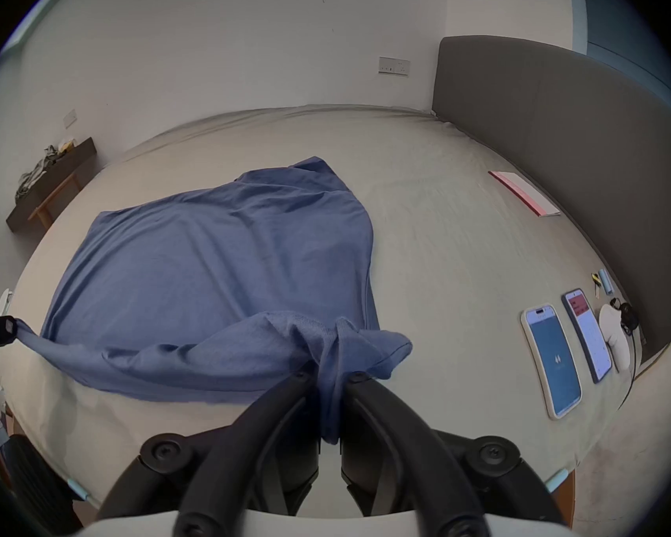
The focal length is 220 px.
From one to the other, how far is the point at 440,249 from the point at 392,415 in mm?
287

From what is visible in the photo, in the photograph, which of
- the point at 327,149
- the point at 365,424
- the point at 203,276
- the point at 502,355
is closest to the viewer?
the point at 365,424

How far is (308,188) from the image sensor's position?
0.37 meters

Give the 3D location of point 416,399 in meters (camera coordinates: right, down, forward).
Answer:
(0.077, 0.123, 0.178)

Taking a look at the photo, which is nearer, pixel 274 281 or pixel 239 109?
pixel 274 281

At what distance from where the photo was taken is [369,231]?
312 millimetres

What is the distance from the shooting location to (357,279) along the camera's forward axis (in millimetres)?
267

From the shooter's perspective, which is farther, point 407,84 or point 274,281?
point 407,84

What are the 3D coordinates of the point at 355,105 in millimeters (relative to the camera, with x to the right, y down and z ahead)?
(107, -876, 991)

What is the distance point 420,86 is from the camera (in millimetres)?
938

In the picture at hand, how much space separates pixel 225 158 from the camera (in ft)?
1.73

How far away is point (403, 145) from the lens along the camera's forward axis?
0.58 meters

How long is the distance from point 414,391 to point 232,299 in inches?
8.71

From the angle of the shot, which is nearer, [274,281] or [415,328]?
[415,328]

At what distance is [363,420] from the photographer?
0.218ft

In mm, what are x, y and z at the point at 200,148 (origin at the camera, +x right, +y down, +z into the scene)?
(-471, -420, 616)

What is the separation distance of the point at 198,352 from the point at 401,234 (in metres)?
0.30

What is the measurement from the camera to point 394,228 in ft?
1.08

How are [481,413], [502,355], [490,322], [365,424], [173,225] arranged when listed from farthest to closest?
[173,225] > [490,322] > [502,355] > [481,413] > [365,424]

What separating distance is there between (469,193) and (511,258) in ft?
0.62

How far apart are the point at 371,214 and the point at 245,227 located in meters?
0.20

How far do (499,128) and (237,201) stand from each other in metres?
0.94

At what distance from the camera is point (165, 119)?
861mm
